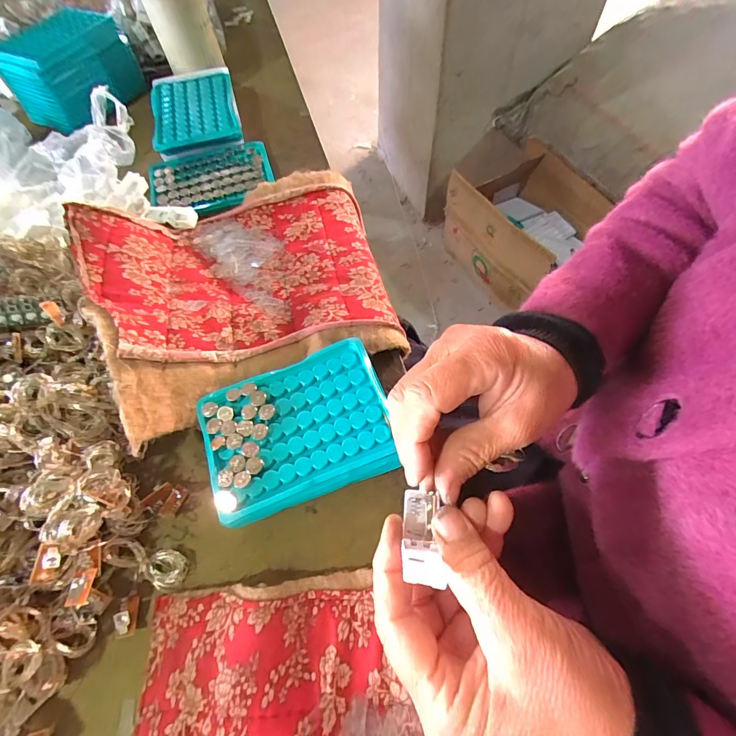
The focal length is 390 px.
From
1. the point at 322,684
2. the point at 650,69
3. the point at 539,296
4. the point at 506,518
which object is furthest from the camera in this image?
the point at 650,69

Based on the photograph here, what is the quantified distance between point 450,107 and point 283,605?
113.6 centimetres

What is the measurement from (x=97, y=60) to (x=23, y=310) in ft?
1.33

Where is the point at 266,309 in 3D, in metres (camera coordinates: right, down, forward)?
(-0.090, -0.051, 0.349)

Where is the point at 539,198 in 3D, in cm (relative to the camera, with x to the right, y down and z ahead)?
(49.6, -49.2, 114.1)

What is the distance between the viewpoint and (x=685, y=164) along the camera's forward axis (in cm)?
28.7

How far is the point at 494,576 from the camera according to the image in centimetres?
17.5

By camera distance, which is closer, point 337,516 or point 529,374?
point 529,374

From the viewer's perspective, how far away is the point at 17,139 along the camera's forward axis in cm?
48.0

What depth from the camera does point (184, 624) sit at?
240 mm

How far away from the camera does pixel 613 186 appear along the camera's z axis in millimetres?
913

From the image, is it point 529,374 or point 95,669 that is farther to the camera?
point 95,669

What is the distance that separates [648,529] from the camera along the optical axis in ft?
0.74

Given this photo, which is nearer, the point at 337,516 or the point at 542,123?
the point at 337,516

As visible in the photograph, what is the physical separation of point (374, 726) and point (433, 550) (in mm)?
112

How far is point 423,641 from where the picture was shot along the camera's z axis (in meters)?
0.17

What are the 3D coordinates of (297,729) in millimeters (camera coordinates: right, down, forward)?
(-38, 194, 211)

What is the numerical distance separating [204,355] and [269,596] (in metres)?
0.18

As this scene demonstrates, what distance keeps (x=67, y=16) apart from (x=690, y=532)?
2.722ft

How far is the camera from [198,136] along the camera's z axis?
43.9cm

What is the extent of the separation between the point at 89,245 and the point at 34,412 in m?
0.15

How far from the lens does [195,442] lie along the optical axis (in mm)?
306

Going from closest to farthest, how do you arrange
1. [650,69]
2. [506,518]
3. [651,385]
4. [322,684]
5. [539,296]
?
[506,518], [322,684], [651,385], [539,296], [650,69]
